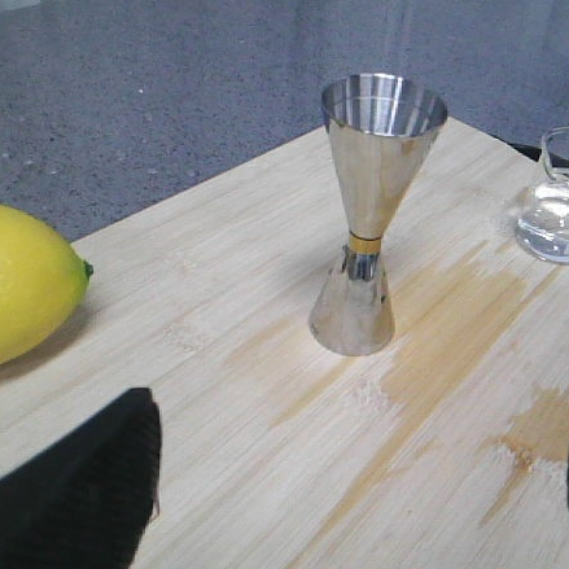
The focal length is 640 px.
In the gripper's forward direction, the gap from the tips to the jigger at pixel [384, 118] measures 15 centimeters.
